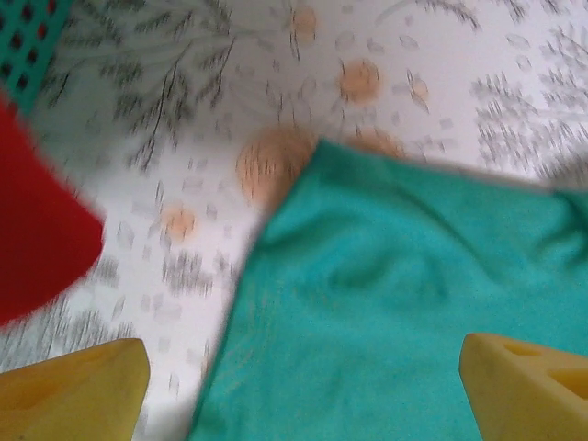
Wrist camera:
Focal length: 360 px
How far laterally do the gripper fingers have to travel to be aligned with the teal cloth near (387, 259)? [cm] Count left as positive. -3.9
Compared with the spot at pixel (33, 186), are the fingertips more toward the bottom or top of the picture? bottom
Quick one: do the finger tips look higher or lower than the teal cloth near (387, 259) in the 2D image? lower
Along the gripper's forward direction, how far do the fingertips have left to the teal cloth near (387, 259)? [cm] 7.1
